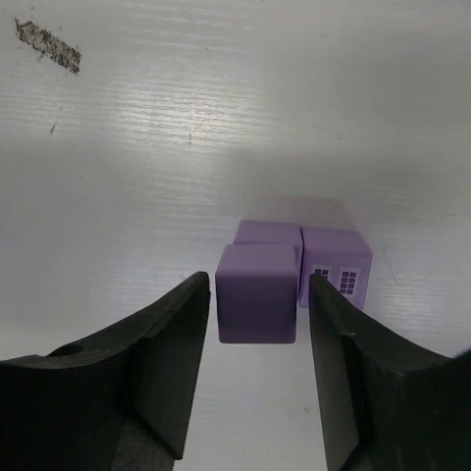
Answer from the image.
Assuming the small dark scuff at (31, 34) stays put, should the light-purple block at (256, 274) be carried down or up in the picture to reach it?
=> Up.
gripper right or left of the small dark scuff?
=> Right.
For a robot that picked up the small dark scuff, which way would it carry it to reach the light-purple block at (256, 274), left or right in the frame?
=> Right.
